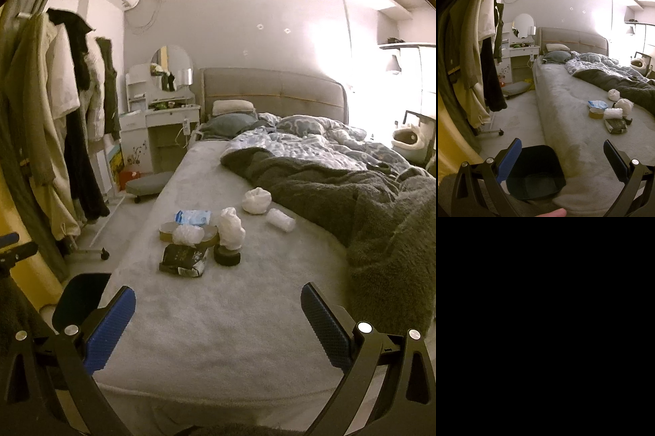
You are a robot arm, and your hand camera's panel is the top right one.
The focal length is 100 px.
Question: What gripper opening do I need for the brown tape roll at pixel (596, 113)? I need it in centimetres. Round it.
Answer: about 5 centimeters

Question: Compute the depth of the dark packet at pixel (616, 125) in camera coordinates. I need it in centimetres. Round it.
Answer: about 29 centimeters

